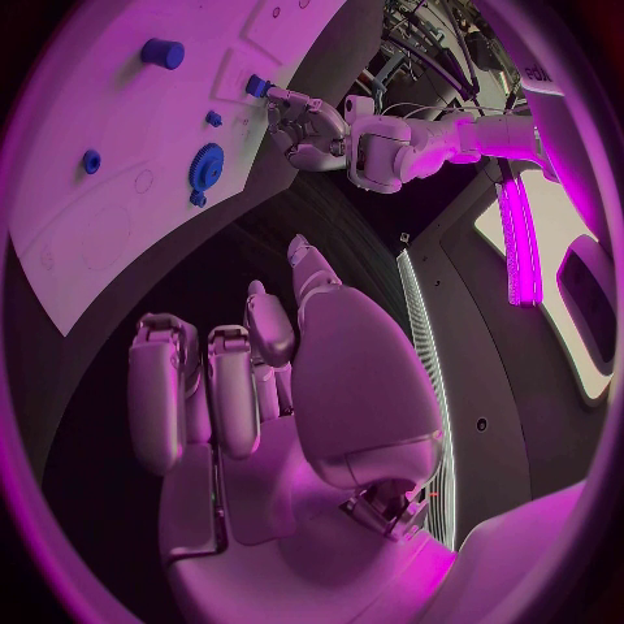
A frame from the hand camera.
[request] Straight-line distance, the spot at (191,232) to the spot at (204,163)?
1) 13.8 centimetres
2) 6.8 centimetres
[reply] 1
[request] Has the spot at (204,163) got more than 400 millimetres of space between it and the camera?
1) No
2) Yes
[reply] 1
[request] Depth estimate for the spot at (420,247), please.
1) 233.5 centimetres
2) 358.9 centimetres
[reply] 1
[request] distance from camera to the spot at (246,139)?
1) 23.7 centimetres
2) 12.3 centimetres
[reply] 1
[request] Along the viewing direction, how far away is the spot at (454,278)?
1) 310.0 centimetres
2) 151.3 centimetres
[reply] 2
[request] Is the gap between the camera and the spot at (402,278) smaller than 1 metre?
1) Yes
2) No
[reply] 2
